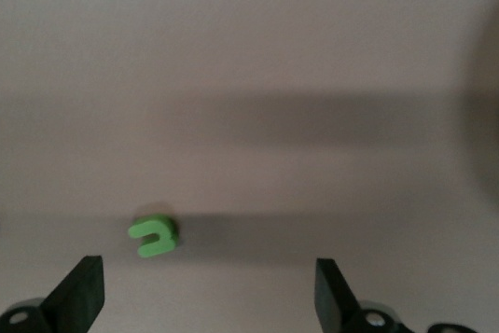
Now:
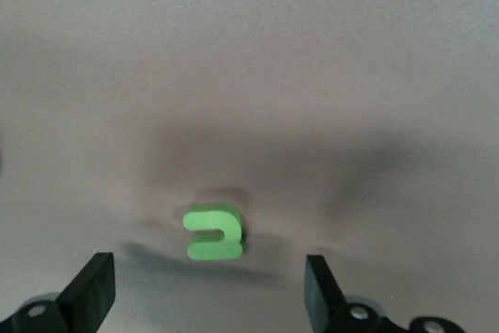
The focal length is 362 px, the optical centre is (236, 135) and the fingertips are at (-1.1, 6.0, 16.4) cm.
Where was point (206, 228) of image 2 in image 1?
[145, 234]
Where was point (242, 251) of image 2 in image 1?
[175, 244]
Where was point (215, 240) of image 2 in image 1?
[154, 241]
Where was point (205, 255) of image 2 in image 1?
[151, 252]
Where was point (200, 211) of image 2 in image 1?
[137, 224]
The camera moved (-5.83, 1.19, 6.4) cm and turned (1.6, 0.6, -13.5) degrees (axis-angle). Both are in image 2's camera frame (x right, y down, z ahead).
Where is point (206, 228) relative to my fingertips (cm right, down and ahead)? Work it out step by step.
Same point in image 1: (145, 234)
Lens distortion: small
Without the rotation = (145, 234) rotated by (-1.6, -0.6, 13.5) degrees = (118, 220)
Shift in x = 118 - 206 = -88 px
Pixels from centre = 118 - 236 = -118 px
Depth = (focal length * move right - pixels from centre * move ahead) / shift = (362 * (-5.83) - (-118) * 6.4) / (-88) = (-2110.46 - (-755.2)) / (-88) = -1355.26 / (-88) = 15.4 cm
Right of the camera = (x - centre x) * depth / focal length = (206 - 236) * 15.4 / 362 = -1.3 cm
Down from the camera = (y - centre y) * depth / focal length = (228 - 135) * 15.4 / 362 = 4.0 cm
Offset = (right, down, depth) - fingertips = (-1.3, 4.0, 15.4) - (-1.1, 6.0, 16.4) = (-0.2, -2.0, -1.0) cm
Between the fingers? no
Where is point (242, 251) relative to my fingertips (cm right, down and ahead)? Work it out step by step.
Same point in image 1: (175, 244)
Lens distortion: small
Without the rotation = (175, 244) rotated by (-1.6, -0.6, 13.5) degrees = (145, 237)
Shift in x = 145 - 242 = -97 px
Pixels from centre = 145 - 236 = -91 px
Depth = (focal length * move right - pixels from centre * move ahead) / shift = (362 * (-5.83) - (-91) * 6.4) / (-97) = (-2110.46 - (-582.4)) / (-97) = -1528.06 / (-97) = 15.8 cm
Right of the camera = (x - centre x) * depth / focal length = (242 - 236) * 15.8 / 362 = 0.3 cm
Down from the camera = (y - centre y) * depth / focal length = (251 - 135) * 15.8 / 362 = 5.1 cm
Offset = (right, down, depth) - fingertips = (0.3, 5.1, 15.8) - (-1.1, 6.0, 16.4) = (1.4, -0.9, -0.6) cm
Between the fingers? yes
